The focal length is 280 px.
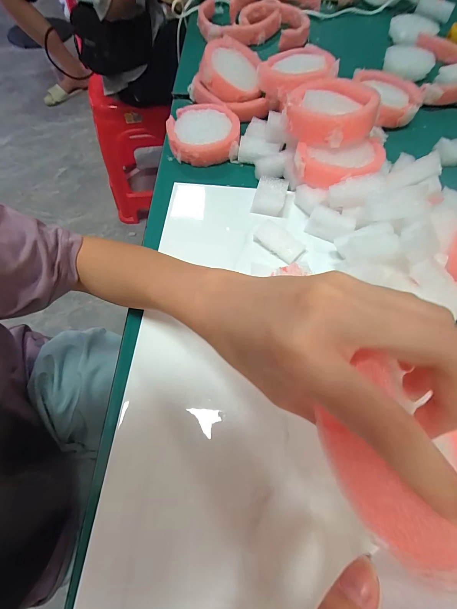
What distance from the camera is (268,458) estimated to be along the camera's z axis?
0.225 meters

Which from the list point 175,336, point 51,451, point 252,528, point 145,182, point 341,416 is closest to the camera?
point 341,416

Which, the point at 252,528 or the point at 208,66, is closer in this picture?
the point at 252,528

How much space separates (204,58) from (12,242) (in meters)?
0.385

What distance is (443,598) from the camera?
0.317 ft

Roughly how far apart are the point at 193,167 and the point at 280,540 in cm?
41.4

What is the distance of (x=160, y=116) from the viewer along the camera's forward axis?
34.84 inches

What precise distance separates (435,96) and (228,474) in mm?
584

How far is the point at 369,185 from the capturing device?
283 mm

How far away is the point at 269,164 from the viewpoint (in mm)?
364

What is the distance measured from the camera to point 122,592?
20.0 centimetres

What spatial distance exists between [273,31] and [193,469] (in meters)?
0.719

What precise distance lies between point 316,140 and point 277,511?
0.369m

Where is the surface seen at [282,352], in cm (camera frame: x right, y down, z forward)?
(1.8, 1.6, 9.4)

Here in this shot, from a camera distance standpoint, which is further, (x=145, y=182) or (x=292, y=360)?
(x=145, y=182)

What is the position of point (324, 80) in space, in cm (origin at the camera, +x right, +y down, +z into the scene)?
(11.8, -27.6, 34.5)

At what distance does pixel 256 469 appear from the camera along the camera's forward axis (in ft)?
0.738

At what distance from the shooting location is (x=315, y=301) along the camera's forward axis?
3.86 inches

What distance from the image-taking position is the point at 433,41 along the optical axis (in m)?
0.484

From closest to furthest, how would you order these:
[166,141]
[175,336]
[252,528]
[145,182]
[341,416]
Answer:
[341,416], [252,528], [175,336], [166,141], [145,182]

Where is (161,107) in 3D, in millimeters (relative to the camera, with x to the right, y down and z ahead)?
(-201, -593, 841)

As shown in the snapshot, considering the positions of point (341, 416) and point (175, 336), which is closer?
point (341, 416)

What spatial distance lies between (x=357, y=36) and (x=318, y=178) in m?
0.536
